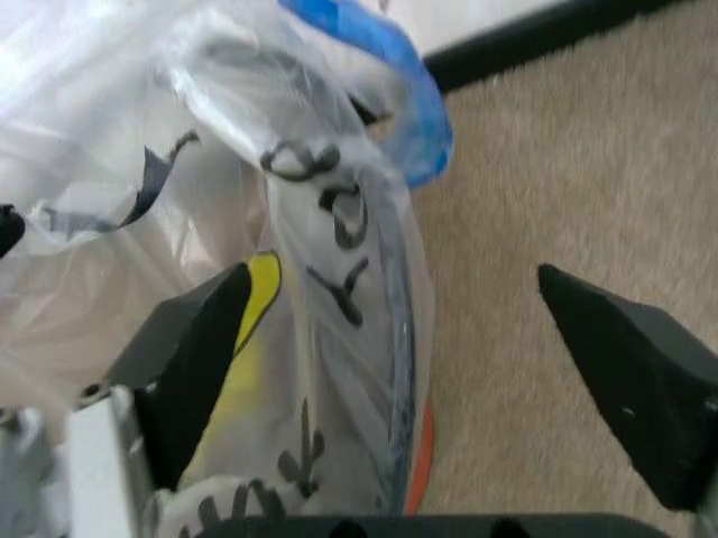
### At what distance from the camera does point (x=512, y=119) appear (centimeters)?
40.5cm

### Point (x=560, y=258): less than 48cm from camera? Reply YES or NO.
YES

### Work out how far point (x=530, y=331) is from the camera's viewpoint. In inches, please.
13.3in

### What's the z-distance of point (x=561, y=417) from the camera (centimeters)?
31.0cm

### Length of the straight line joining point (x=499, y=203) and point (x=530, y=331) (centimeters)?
10.7cm

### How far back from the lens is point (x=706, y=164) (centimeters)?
33.4cm

